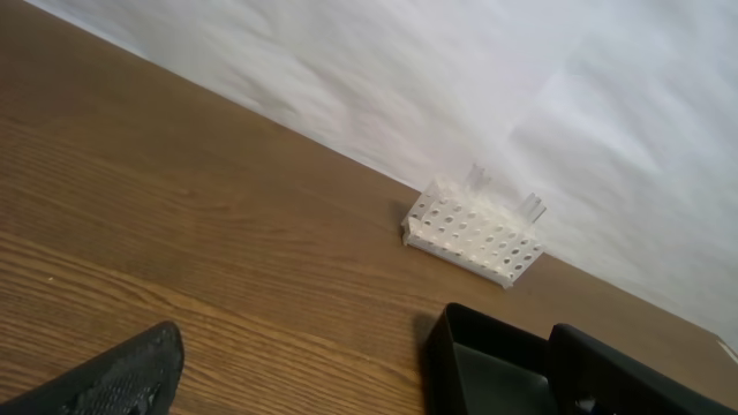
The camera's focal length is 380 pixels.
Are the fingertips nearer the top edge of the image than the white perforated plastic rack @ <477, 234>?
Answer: No.
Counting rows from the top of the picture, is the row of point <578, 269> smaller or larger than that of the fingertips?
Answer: The row number is smaller for point <578, 269>.
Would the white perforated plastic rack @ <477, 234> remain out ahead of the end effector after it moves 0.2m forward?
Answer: Yes.
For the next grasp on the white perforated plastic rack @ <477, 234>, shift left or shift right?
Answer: That's right.
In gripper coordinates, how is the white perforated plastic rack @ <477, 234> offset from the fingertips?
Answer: The gripper should go 0.134m right, 0.183m down and 0.373m forward.
